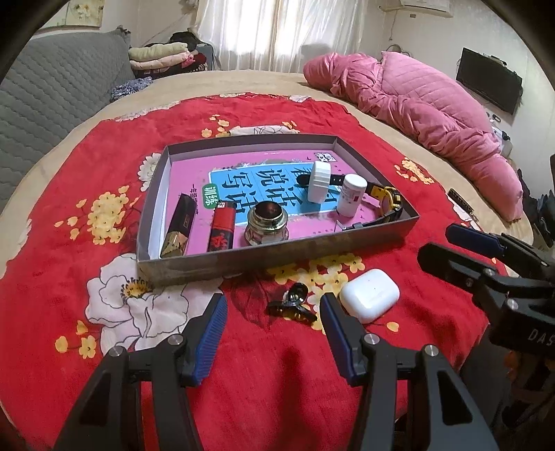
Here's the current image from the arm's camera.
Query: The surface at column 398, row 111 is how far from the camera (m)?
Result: Relative to the camera, the surface at column 398, row 111 sits at a depth of 0.595 m.
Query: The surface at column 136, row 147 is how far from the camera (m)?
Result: Relative to the camera, the surface at column 136, row 147 sits at a depth of 0.319 m.
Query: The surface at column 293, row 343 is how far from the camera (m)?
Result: Relative to the camera, the surface at column 293, row 343 sits at a depth of 0.155 m.
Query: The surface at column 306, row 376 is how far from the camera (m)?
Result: Relative to the camera, the surface at column 306, row 376 sits at a depth of 0.136 m.
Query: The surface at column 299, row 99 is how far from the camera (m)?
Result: Relative to the camera, the surface at column 299, row 99 sits at a depth of 0.597 m.
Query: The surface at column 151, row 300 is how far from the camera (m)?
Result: Relative to the camera, the surface at column 151, row 300 sits at a depth of 0.156 m.
